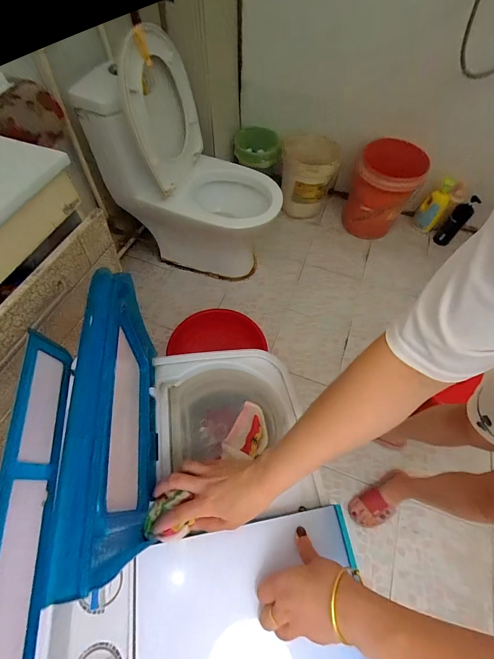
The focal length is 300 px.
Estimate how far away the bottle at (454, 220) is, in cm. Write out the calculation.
Endpoints: (476, 195), (437, 245)
True size ≈ 32.2 cm
Size in the image = √((476 − 437)² + (245 − 195)²) = 63 px
Depth = focal length × true size ÷ size in the image = 300 × 32.2 ÷ 63 = 153.3 cm
